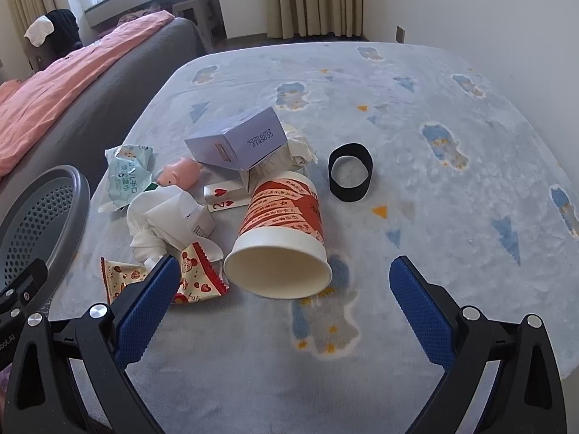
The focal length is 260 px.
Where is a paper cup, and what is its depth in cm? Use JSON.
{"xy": [276, 259], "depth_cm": 16.9}
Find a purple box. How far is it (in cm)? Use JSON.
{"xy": [234, 142], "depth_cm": 17.3}
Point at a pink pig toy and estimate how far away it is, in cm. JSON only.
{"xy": [182, 173], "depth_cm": 25.3}
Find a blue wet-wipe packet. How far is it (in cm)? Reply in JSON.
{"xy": [130, 177], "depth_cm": 26.5}
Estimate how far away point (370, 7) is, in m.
1.384
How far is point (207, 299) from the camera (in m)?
0.192
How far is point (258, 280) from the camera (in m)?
0.182
